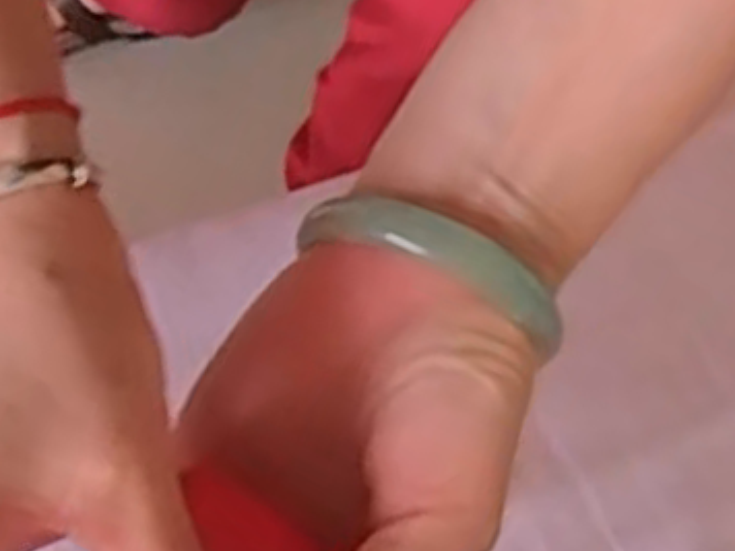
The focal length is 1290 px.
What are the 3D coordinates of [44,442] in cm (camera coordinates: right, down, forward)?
(-6.5, 3.4, 25.3)

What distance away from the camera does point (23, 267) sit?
0.834 ft

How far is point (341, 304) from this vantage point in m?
0.318

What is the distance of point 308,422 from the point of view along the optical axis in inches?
12.61

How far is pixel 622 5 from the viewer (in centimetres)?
30.8

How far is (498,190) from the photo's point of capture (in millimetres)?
312

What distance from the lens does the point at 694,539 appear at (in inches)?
18.58

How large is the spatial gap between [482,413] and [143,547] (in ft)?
0.278

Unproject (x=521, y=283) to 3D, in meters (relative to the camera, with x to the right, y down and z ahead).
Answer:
(0.033, 0.002, 0.309)

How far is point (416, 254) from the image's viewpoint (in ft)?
1.028

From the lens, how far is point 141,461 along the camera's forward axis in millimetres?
258

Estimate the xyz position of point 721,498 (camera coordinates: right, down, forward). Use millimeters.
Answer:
(116, 76, 482)

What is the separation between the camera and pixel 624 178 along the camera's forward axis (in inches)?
12.54
